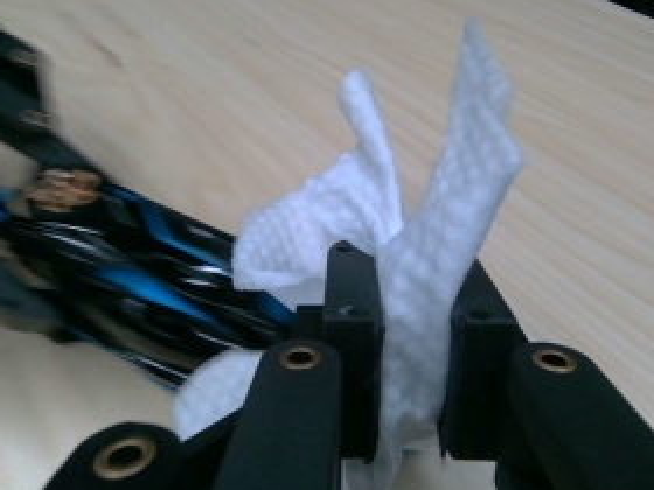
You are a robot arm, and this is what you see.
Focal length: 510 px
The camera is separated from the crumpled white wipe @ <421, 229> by 9.2 cm.
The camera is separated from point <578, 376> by 6.5 cm.
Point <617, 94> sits 29.8 cm from the camera.
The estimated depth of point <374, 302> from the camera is 8.0 cm.
